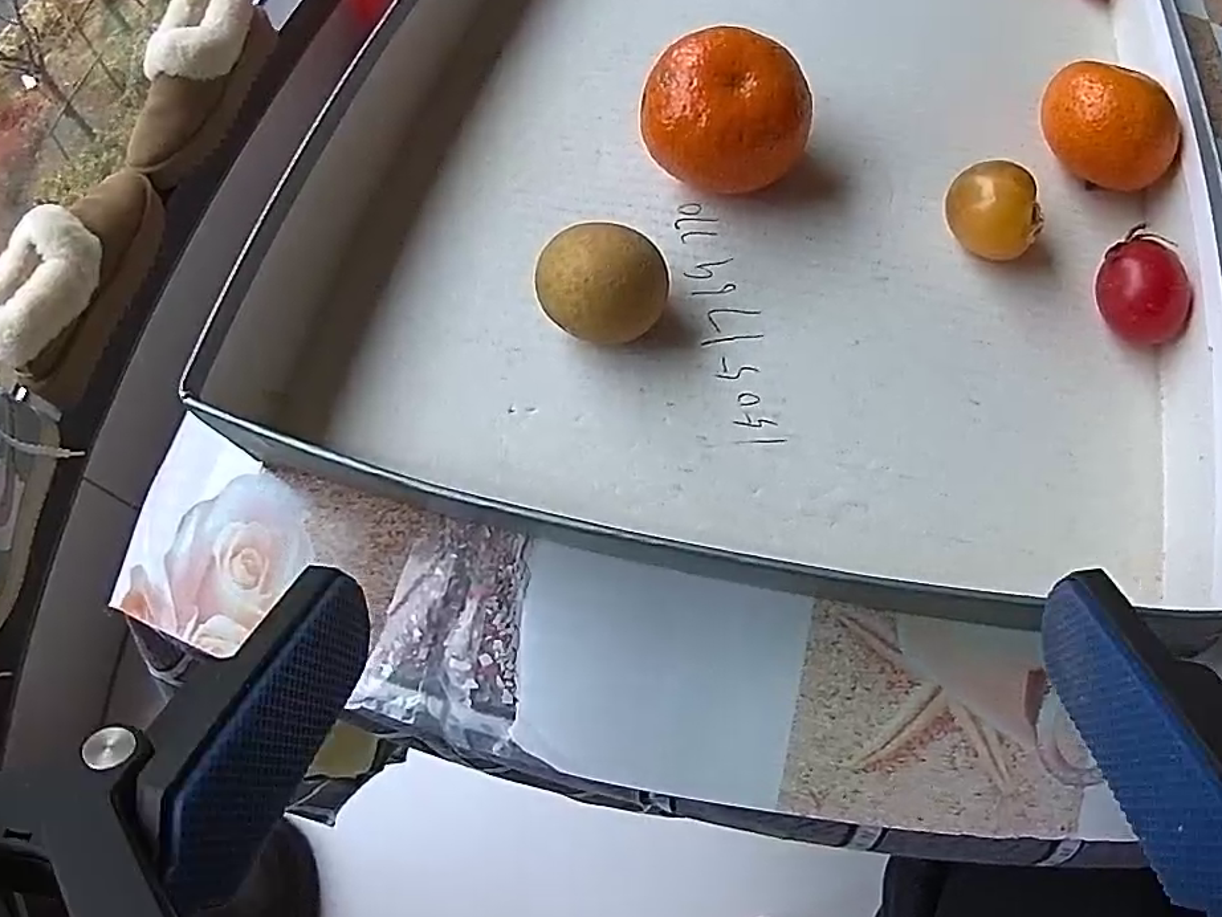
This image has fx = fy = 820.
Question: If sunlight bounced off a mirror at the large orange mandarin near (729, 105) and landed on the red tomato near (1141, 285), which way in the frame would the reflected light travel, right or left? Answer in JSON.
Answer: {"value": "right"}

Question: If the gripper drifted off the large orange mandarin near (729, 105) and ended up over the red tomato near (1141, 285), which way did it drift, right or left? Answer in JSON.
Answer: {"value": "right"}

